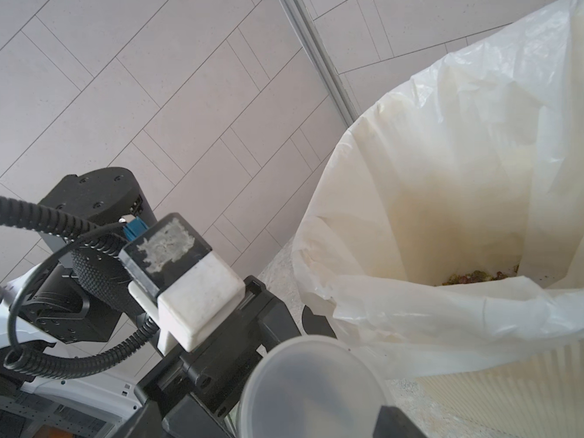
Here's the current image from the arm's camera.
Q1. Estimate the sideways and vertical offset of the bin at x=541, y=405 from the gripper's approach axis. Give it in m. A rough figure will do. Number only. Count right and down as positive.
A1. 0.21, 0.11

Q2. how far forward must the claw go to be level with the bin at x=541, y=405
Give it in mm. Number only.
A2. 93

